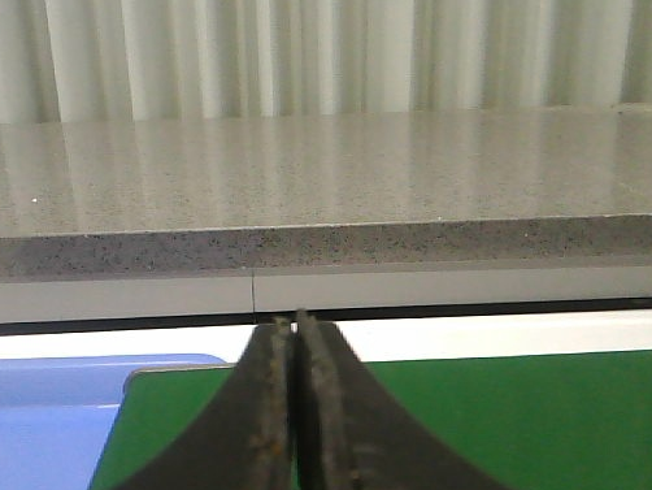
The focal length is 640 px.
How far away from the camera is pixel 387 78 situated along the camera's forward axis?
106.1 centimetres

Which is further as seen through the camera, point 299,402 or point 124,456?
point 124,456

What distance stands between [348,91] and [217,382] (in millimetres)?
794

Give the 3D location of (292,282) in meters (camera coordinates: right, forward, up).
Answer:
(-0.031, 0.591, -0.035)

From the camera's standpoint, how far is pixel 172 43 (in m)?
1.057

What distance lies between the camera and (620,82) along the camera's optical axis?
1055 millimetres

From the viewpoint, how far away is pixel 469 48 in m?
1.035

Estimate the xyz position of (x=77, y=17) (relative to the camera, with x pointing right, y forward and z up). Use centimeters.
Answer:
(-41.2, 102.8, 37.7)

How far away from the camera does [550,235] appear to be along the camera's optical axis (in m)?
0.581

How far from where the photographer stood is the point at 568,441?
333 millimetres

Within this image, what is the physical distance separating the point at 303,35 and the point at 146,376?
80.5 cm

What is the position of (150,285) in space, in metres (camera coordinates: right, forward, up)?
(-0.162, 0.583, -0.037)

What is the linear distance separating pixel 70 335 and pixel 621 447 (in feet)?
1.497

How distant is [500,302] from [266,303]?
22.1 centimetres

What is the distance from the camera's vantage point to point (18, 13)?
103.1 cm

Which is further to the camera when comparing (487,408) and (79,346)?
(79,346)

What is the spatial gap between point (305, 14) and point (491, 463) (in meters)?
0.886

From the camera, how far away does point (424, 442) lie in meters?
0.077

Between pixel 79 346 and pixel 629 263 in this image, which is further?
pixel 629 263

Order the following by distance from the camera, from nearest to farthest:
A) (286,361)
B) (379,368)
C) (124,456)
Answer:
(286,361) → (124,456) → (379,368)

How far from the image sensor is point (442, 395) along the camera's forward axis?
37.0 centimetres

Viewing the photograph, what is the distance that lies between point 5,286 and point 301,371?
0.547 m

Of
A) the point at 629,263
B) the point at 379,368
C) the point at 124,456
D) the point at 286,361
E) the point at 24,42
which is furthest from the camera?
the point at 24,42
